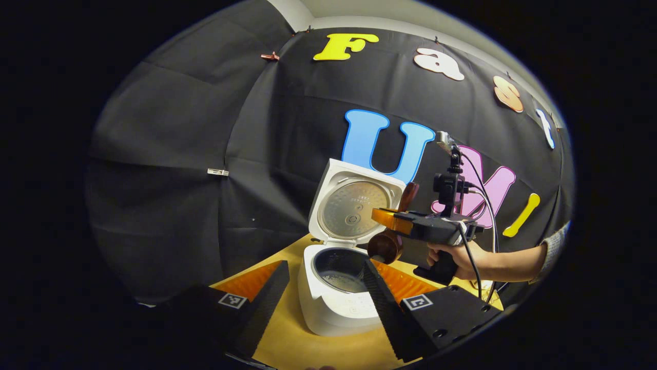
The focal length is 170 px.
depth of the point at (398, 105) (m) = 0.50
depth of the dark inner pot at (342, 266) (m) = 0.46
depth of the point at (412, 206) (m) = 0.56
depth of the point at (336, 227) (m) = 0.44
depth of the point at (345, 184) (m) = 0.38
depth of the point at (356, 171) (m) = 0.37
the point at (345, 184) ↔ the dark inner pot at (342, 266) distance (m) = 0.30
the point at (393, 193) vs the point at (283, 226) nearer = point at (393, 193)
